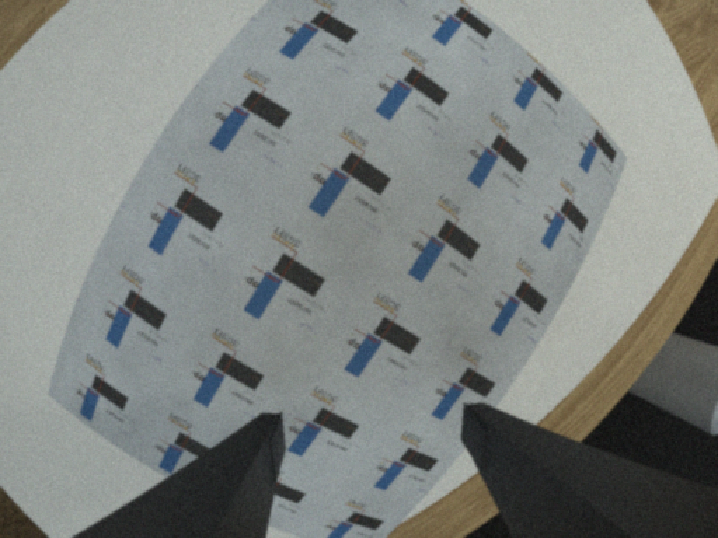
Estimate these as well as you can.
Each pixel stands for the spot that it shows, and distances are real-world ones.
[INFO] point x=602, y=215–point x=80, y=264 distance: 27 cm
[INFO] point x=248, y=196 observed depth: 14 cm
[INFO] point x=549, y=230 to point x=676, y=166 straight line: 15 cm
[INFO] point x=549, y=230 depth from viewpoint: 16 cm
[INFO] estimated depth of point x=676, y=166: 18 cm
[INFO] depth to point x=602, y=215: 17 cm
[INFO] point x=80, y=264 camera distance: 13 cm
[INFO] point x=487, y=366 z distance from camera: 17 cm
